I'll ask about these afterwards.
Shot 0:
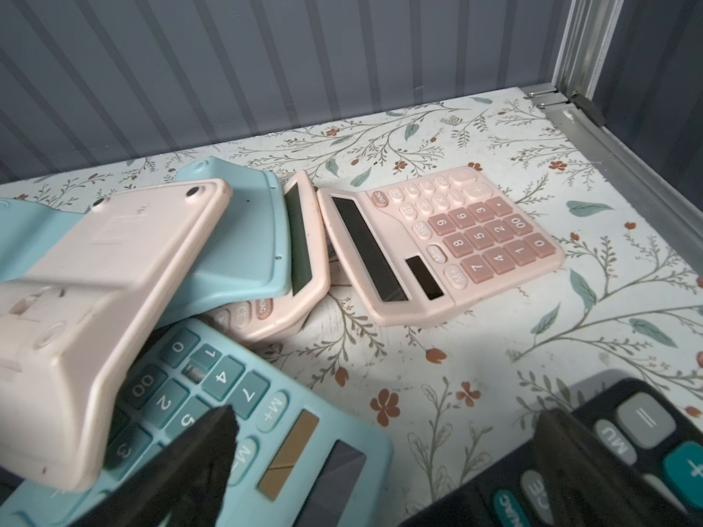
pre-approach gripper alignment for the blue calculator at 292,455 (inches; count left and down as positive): [1.7, 2.2]
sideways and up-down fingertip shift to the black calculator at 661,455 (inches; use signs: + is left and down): [-4.7, 2.0]
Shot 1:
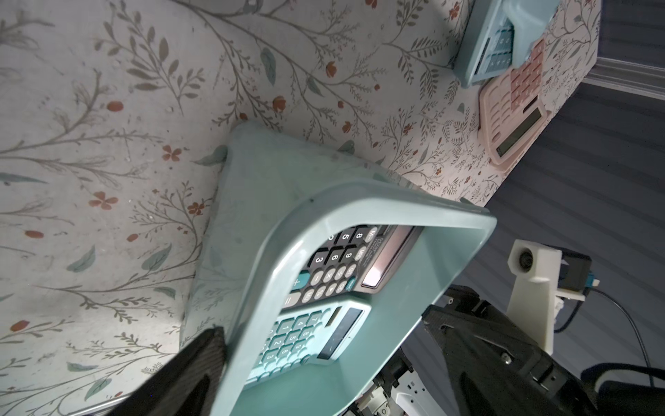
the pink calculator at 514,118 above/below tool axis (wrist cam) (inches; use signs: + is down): -1.5
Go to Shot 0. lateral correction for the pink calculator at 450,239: right
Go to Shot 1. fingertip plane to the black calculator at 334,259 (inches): 4.1
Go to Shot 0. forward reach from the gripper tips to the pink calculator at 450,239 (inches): 5.3
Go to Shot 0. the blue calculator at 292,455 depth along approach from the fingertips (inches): 1.0
